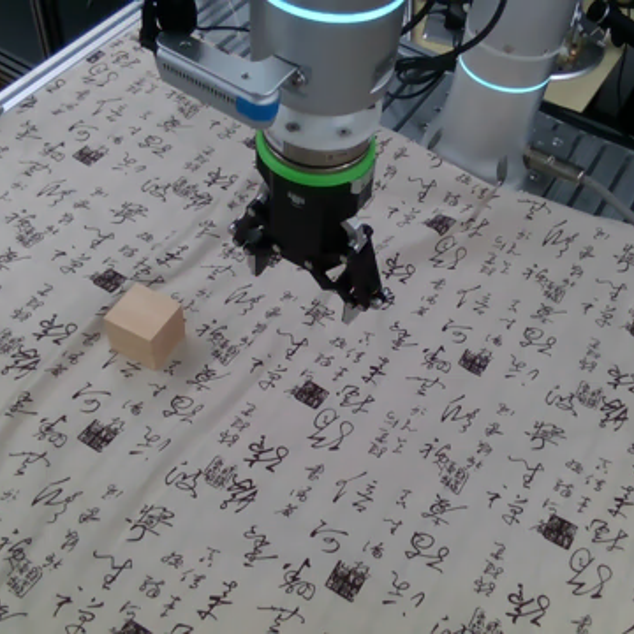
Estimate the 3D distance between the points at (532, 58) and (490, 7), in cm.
8.1
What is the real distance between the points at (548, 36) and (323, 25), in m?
0.579
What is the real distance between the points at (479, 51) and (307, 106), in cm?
55.3
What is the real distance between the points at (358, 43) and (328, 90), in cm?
3.6
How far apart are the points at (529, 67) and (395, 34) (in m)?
0.543
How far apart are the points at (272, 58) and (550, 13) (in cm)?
55.0
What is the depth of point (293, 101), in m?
0.515
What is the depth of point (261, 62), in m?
0.511
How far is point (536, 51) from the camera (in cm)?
97.5
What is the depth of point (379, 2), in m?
0.464
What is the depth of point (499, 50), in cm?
97.9
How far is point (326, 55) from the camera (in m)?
0.483
